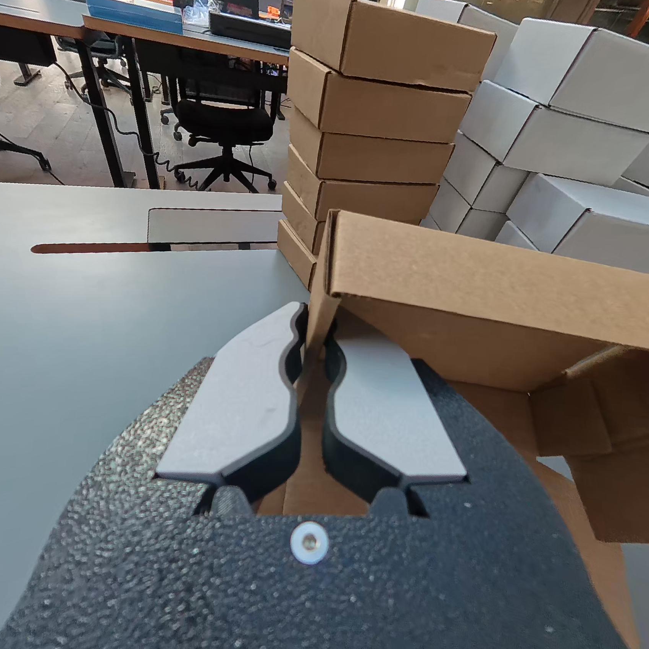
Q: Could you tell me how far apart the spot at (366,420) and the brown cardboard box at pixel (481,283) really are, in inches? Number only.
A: 2.1
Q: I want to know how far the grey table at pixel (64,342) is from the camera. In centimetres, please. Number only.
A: 26.4
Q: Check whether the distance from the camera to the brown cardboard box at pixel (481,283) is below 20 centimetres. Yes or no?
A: Yes.
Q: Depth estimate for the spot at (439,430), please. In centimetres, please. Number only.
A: 7.2
